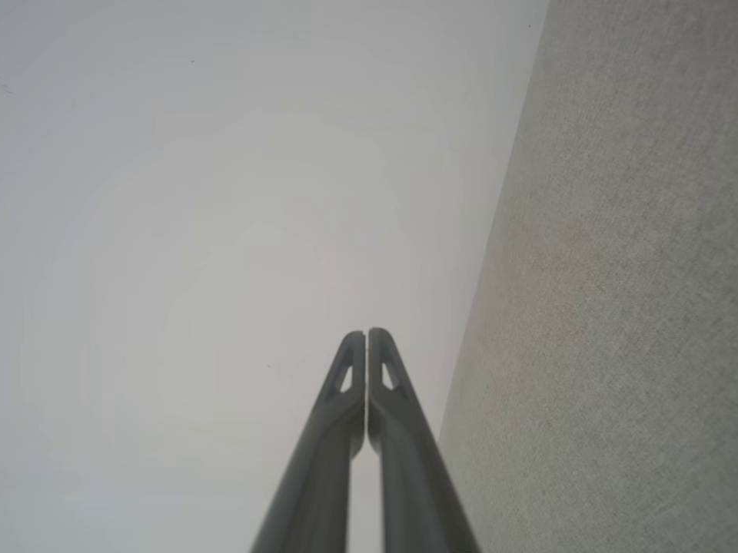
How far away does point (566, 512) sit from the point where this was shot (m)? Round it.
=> 0.23 m.
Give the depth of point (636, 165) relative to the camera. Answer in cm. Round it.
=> 18 cm.
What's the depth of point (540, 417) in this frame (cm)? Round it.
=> 26 cm.
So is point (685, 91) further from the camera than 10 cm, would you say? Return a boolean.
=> True
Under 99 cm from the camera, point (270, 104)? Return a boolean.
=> True
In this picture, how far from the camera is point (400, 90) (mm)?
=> 470 mm.
